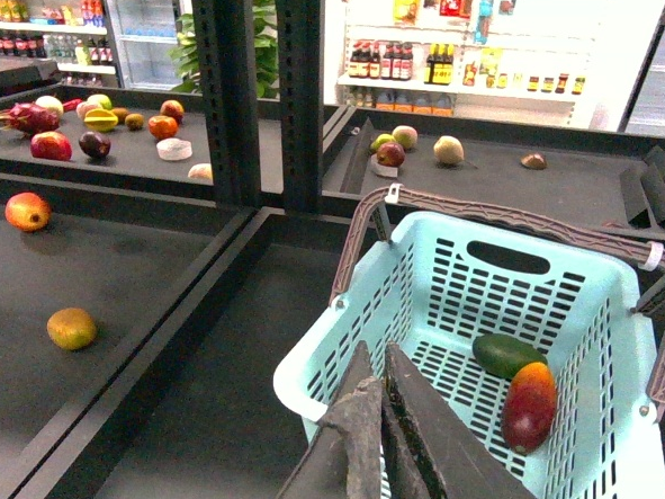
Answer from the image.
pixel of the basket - x=607, y=324
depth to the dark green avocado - 0.588 m
